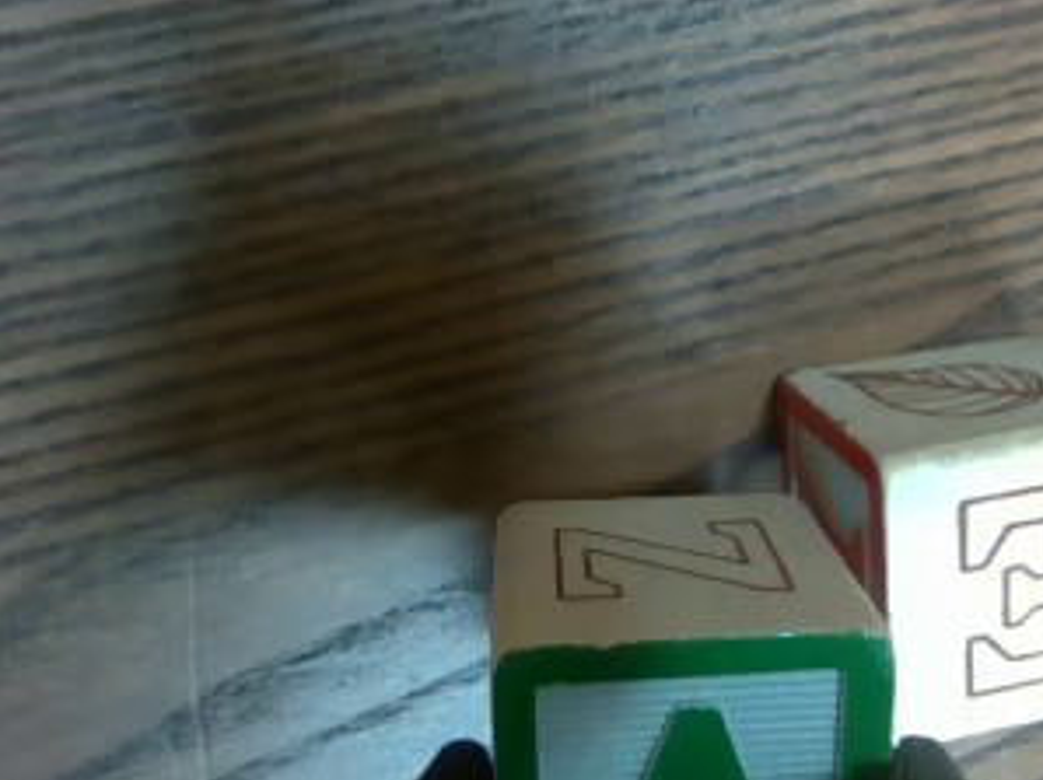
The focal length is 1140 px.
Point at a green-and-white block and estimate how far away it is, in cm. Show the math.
Pixel: (691, 645)
Edge pixels: (498, 746), (887, 731)
Size in the image = √((887 - 498)² + (746 - 731)²) = 389 px
Real size ≈ 2.9 cm
Depth = focal length × real size / size in the image = 1140 × 2.9 / 389 = 8.5 cm
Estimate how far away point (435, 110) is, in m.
0.109
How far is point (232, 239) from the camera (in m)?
0.109
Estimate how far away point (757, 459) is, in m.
0.127
